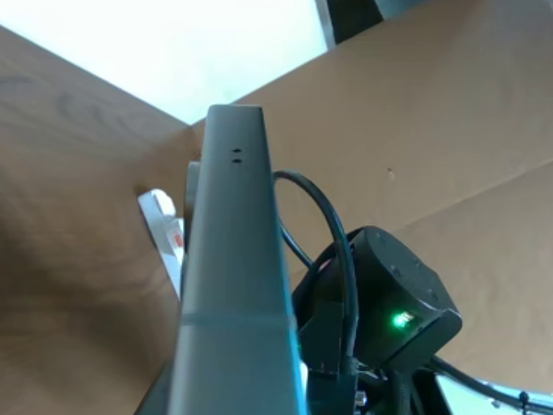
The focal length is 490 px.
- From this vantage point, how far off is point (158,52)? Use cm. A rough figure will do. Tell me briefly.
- From the lens, point (158,52) is about 77 centimetres away.
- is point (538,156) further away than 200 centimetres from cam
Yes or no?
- No.
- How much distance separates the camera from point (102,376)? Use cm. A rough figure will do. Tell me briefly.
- Looking through the camera, point (102,376) is about 45 centimetres away.
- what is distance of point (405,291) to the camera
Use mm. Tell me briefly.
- Looking through the camera, point (405,291) is about 236 millimetres away.
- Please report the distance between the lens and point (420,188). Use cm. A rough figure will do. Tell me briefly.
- Point (420,188) has a depth from the camera of 100 centimetres.
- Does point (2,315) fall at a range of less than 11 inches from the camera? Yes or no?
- No.
